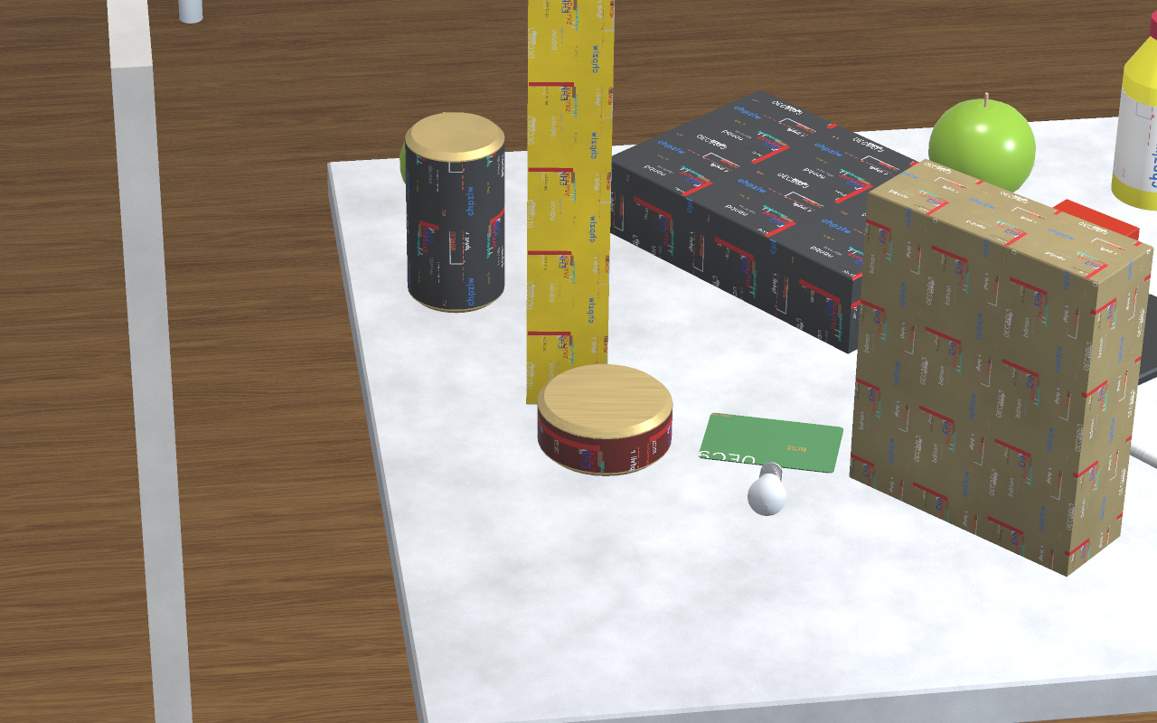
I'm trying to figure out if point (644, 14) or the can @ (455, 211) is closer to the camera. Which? The can @ (455, 211)
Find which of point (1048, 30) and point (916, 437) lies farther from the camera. Point (1048, 30)
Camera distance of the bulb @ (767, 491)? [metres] 2.02 metres
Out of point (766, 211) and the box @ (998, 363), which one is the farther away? Point (766, 211)
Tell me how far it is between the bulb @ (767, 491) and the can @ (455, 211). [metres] 0.32 metres
